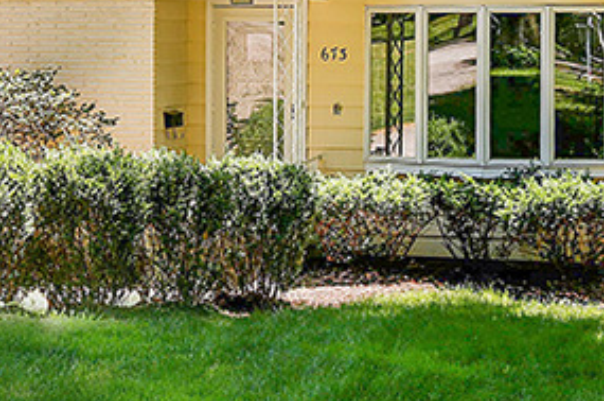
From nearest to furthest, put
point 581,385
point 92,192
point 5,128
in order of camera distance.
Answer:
point 581,385 < point 92,192 < point 5,128

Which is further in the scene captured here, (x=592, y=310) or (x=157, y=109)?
(x=157, y=109)

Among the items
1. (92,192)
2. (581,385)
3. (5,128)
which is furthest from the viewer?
(5,128)

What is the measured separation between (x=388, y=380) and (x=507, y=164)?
6394 millimetres

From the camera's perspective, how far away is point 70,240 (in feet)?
31.9

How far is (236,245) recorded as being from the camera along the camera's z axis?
997 centimetres

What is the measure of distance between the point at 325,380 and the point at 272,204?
2.57 m

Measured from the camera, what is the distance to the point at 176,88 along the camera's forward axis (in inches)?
563

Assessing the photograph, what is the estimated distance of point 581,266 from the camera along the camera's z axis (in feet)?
40.5

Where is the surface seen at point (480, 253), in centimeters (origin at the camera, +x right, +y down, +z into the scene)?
(168, 50, 1274)

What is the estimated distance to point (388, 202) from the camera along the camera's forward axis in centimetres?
1229

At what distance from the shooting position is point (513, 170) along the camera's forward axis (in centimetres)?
1335

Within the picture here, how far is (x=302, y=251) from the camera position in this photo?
1012 cm

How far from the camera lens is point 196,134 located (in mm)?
14828

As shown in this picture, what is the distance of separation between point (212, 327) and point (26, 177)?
1893mm

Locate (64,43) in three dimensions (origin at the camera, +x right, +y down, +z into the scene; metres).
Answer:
(-2.38, -1.57, 13.18)

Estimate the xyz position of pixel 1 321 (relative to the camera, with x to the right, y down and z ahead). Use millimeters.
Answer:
(-1964, 788, 8669)

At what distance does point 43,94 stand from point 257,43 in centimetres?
342

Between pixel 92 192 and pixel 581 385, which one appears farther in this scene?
pixel 92 192

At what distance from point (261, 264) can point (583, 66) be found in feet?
16.2

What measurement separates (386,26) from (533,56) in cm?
152

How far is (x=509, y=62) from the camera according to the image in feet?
44.6

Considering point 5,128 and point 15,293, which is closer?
point 15,293
